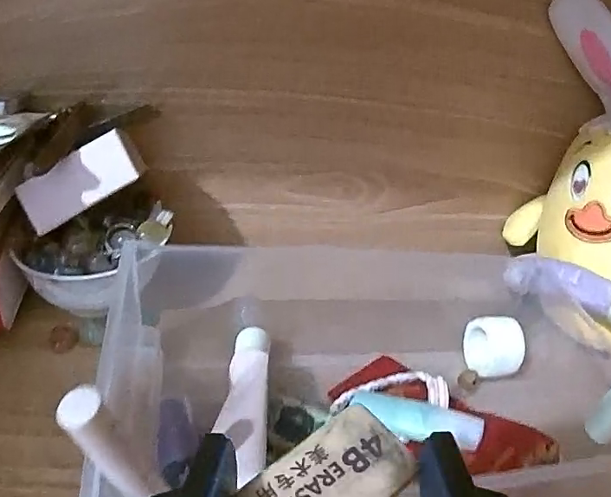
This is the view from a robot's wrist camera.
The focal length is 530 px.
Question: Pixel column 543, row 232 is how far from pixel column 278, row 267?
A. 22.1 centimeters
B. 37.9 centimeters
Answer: A

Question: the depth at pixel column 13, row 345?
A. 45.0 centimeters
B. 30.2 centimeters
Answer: B

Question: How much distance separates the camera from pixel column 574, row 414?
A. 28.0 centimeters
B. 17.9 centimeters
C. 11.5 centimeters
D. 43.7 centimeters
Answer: A

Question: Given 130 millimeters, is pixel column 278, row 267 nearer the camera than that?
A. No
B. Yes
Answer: A

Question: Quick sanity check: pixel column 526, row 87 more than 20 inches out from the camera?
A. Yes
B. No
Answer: B

